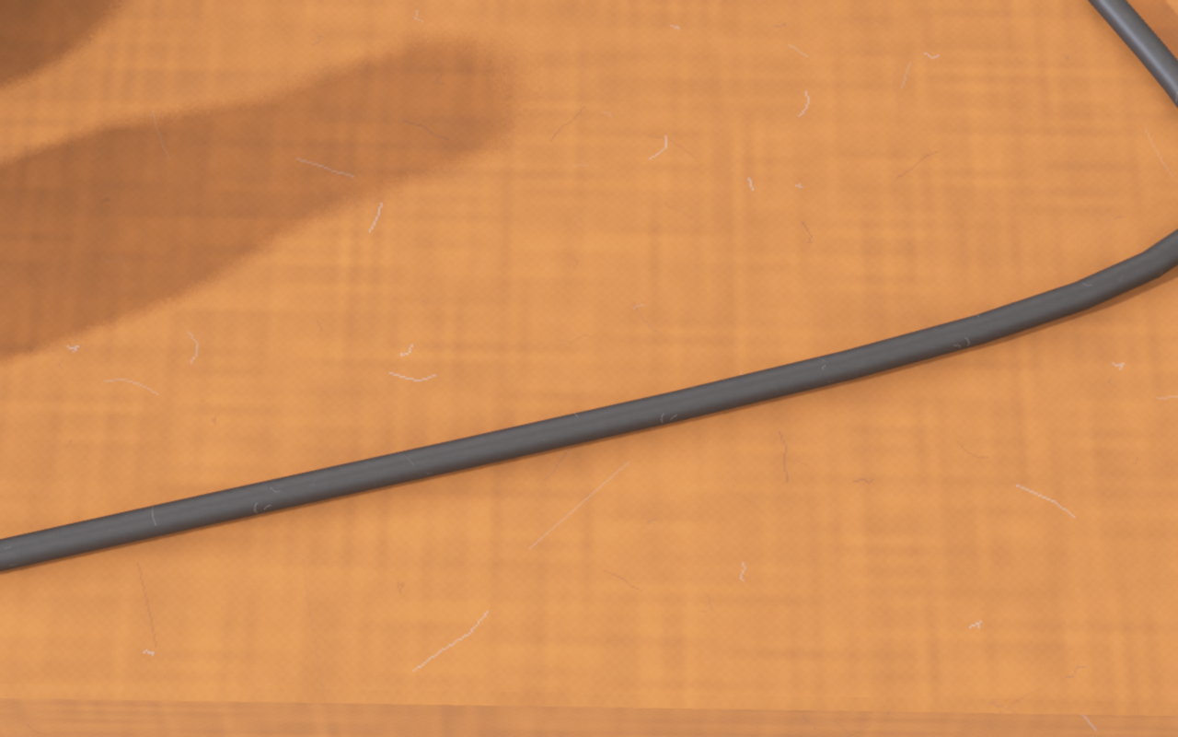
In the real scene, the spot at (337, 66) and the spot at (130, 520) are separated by 117 mm, point to point.
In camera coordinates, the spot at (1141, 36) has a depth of 570 mm.
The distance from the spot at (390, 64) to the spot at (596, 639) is 141 mm.
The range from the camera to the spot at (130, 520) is 509 mm.
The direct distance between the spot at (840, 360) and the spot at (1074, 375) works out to 48 mm.
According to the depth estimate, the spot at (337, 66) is 570 mm from the camera.
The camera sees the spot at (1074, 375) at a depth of 535 mm.
